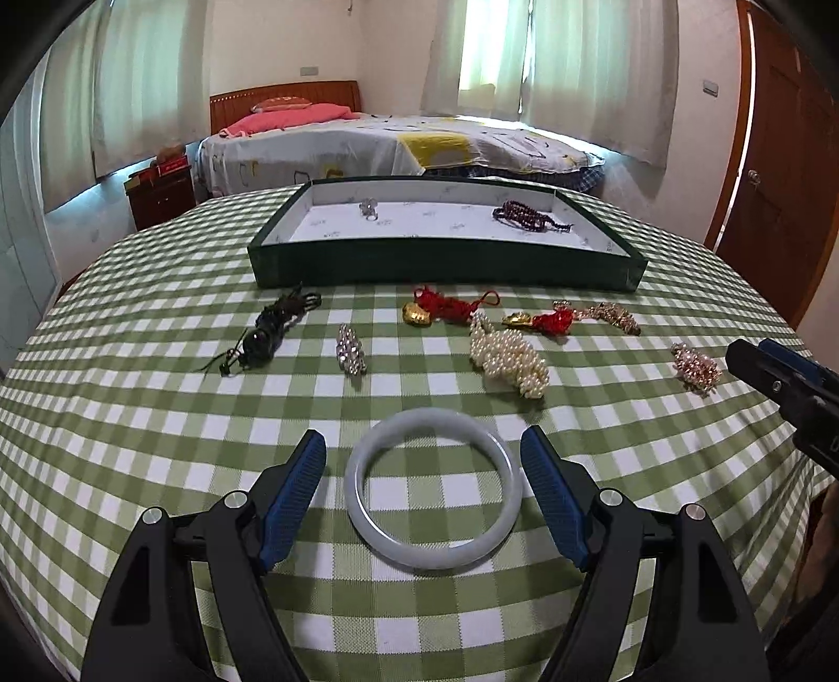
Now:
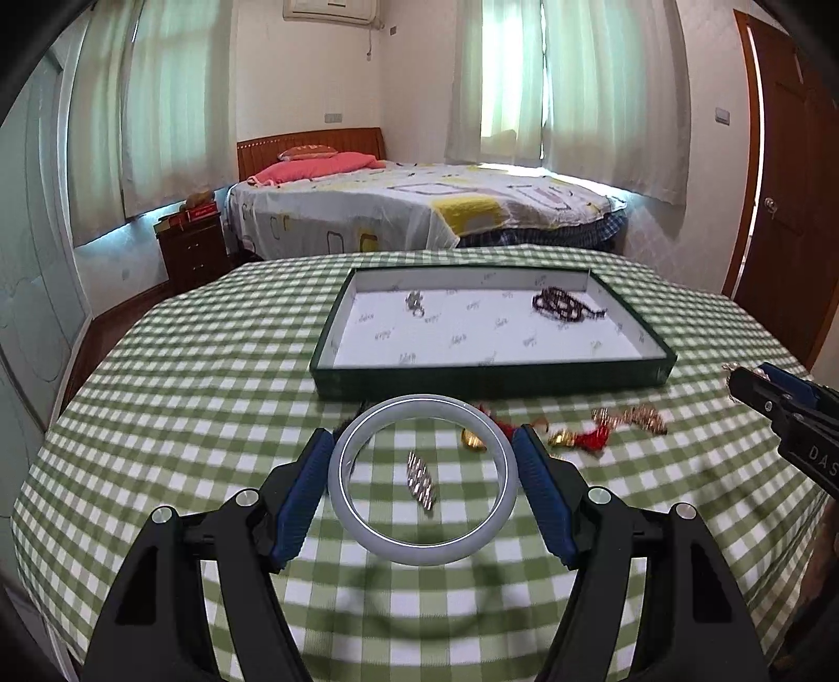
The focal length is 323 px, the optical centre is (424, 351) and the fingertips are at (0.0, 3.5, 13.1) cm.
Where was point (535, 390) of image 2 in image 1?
[489, 279]
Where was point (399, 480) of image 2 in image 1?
[328, 354]
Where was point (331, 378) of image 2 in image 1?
[270, 262]
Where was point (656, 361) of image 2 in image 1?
[621, 260]
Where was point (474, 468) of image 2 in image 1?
[414, 343]
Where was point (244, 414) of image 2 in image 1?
[182, 309]
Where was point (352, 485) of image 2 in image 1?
[276, 358]
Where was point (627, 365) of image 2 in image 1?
[591, 258]
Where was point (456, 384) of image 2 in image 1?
[401, 264]
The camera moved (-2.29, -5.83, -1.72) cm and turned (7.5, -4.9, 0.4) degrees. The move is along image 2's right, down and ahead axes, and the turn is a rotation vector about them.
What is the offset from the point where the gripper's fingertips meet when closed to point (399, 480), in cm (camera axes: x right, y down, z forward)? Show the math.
Same point in image 1: (328, 354)
Lens distortion: too large to triangulate
Depth by eye ≈ 19.4 cm
Right of the camera ≈ -1.6 cm
Down from the camera ≈ 8.3 cm
From the fingertips = (right, down, depth) - fingertips = (-1.6, 8.3, 19.4) - (0.0, 3.5, 13.1) = (-1.6, 4.8, 6.3) cm
Would closing now pinch that exact spot? no
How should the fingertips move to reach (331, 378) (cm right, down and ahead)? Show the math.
Same point in image 1: (270, 262)
Lens distortion: too large to triangulate
Depth by eye ≈ 23.7 cm
Right of the camera ≈ -7.0 cm
Down from the camera ≈ 2.0 cm
From the fingertips = (right, down, depth) - fingertips = (-7.0, 2.0, 23.7) - (0.0, 3.5, 13.1) = (-7.0, -1.5, 10.6) cm
Would closing now pinch that exact spot? no
